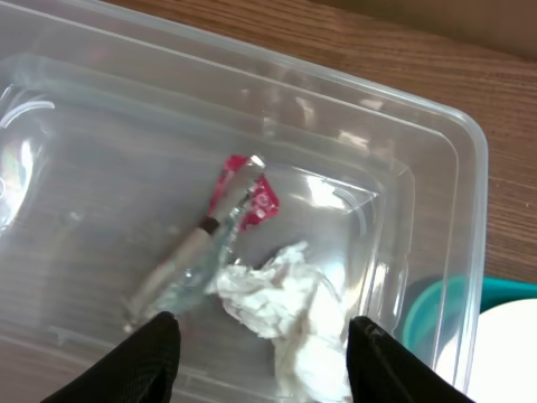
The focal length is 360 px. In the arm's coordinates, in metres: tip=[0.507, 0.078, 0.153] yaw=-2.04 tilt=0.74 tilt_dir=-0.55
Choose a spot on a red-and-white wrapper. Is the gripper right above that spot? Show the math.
Red-and-white wrapper: at (263, 203)
Spot straight below the gripper: (247, 318)
Offset right in the picture: about 0.009 m
Offset up in the picture: about 0.072 m
Picture right, in the arm's axes = (cos(yaw), sin(yaw)) = (cos(-2.04), sin(-2.04)) = (-0.452, -0.892)
Picture up, in the arm's axes = (-sin(yaw), cos(yaw)) = (0.892, -0.452)
Move = offset right * picture right + offset up * picture up = 0.009 * (-0.452, -0.892) + 0.072 * (0.892, -0.452) = (0.060, -0.041) m
New position = tip + move = (0.507, 0.078) + (0.060, -0.041) = (0.567, 0.037) m
Length of the move = sqrt(0.060^2 + (-0.041)^2) = 0.073 m
Lined up (within 0.02 m)? 0.073 >= 0.02, so no
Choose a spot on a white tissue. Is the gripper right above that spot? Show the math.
White tissue: at (281, 308)
Spot straight below the gripper: (247, 318)
Offset right in the picture: about 0.020 m
Offset up in the picture: about 0.005 m
Picture right, in the arm's axes = (cos(yaw), sin(yaw)) = (cos(-2.04), sin(-2.04)) = (-0.452, -0.892)
Picture up, in the arm's axes = (-sin(yaw), cos(yaw)) = (0.892, -0.452)
Move = offset right * picture right + offset up * picture up = 0.020 * (-0.452, -0.892) + 0.005 * (0.892, -0.452) = (-0.005, -0.020) m
New position = tip + move = (0.507, 0.078) + (-0.005, -0.020) = (0.502, 0.058) m
Length of the move = sqrt((-0.005)^2 + (-0.020)^2) = 0.021 m
Lined up (within 0.02 m)? 0.021 >= 0.02, so no
